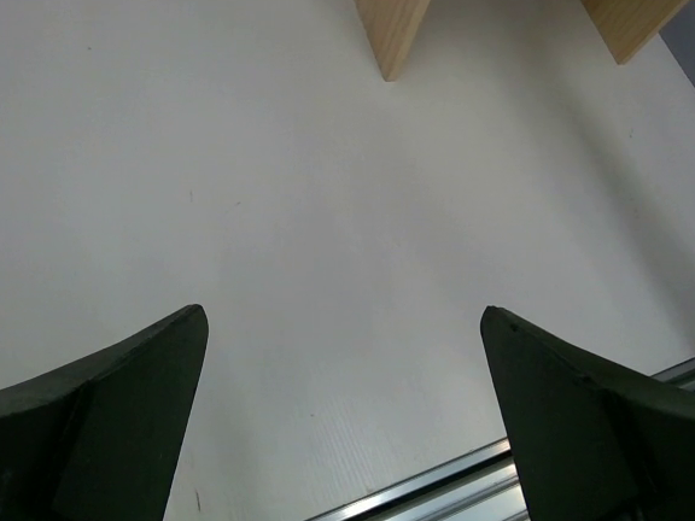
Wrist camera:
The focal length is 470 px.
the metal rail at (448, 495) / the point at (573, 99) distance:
537 millimeters.
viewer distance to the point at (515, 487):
434 millimeters.
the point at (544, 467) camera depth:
104 millimeters.
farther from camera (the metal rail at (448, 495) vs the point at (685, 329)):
The point at (685, 329).
